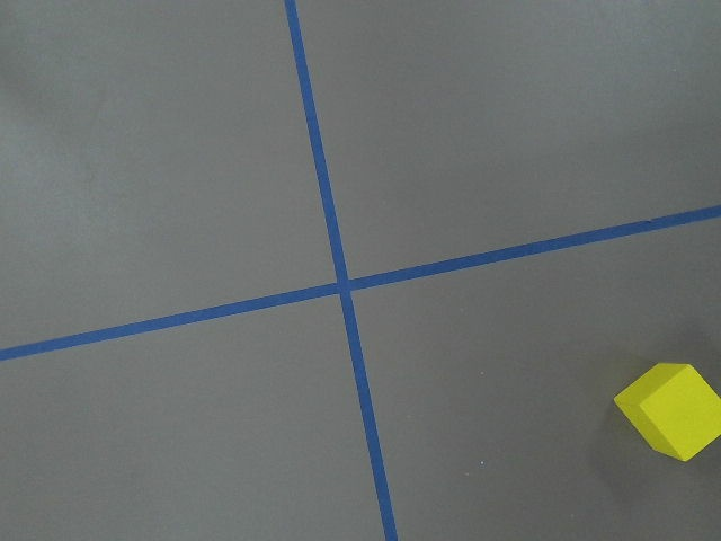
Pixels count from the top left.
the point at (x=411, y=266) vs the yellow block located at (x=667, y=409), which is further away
The point at (x=411, y=266).
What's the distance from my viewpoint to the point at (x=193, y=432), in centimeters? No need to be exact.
About 45 cm.
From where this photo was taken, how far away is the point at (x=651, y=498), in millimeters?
About 418 mm.
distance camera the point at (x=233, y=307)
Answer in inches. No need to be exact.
About 18 in.
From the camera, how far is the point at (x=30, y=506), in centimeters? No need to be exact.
About 45 cm.
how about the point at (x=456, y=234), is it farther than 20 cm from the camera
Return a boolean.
True
